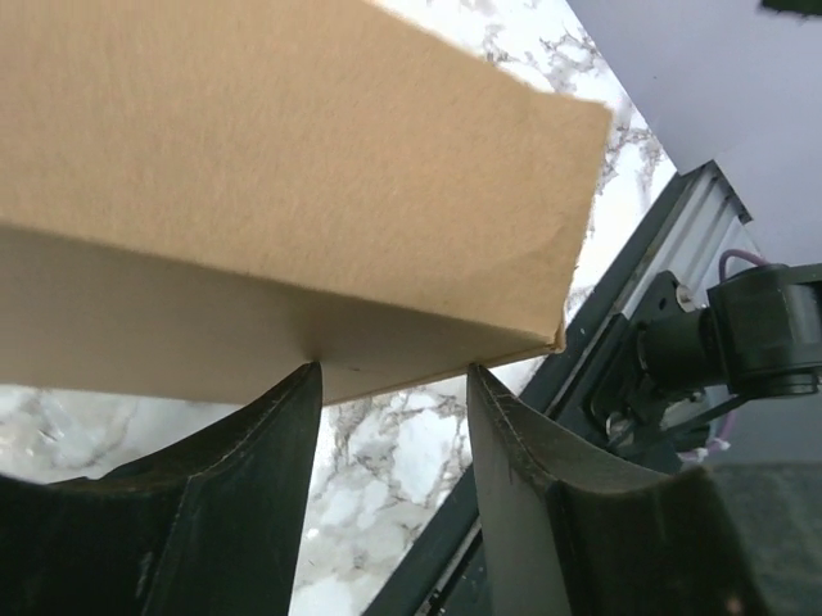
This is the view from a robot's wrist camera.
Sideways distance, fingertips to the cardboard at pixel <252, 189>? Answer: left 2.2 centimeters
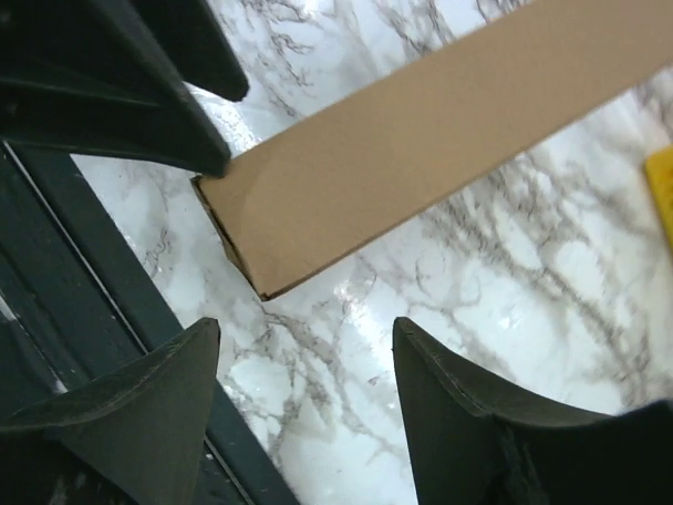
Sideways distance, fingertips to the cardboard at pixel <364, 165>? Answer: right 2.4 centimeters
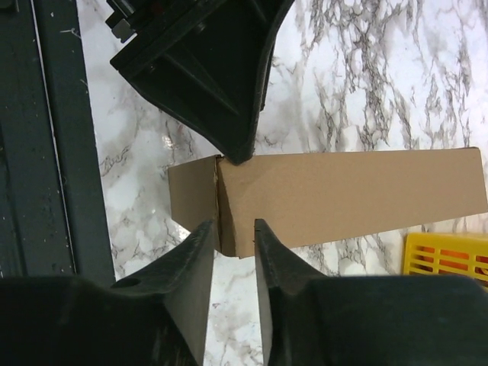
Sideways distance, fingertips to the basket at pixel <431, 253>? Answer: right 28.5 centimeters
